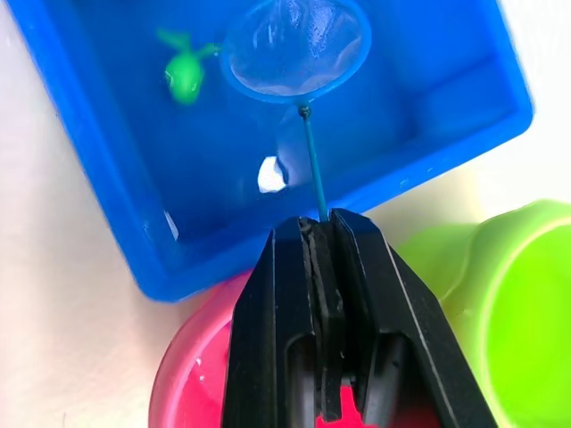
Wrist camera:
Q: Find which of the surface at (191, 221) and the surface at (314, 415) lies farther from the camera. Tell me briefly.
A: The more distant is the surface at (191, 221).
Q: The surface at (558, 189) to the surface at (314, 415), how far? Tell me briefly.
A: Approximately 275 millimetres.
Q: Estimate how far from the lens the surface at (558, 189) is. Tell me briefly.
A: About 250 millimetres.
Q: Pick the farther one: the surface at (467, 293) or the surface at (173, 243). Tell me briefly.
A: The surface at (173, 243) is deeper.
